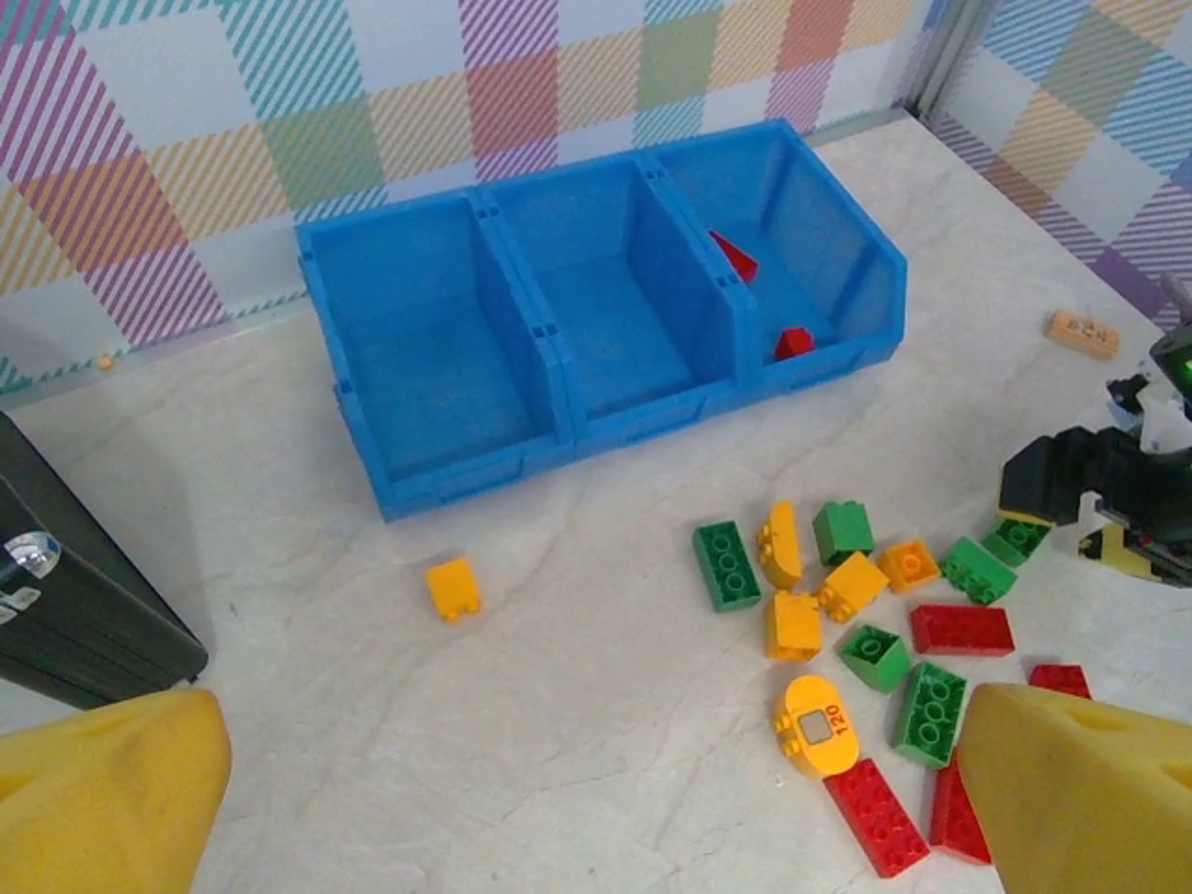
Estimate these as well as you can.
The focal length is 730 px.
One statement says the black case at x=101, y=641 is right of the image centre; another says it is left. Which should be rejected, the second or the first?
The first.
A caption banner slides in from one edge of the photo. From which edge, top or bottom, must it come to cover the orange lego at x=907, y=563 before the red lego at x=891, y=842?
Top.
Would turning the camera left swing it away from or toward the yellow brick at x=779, y=554?
Away from.
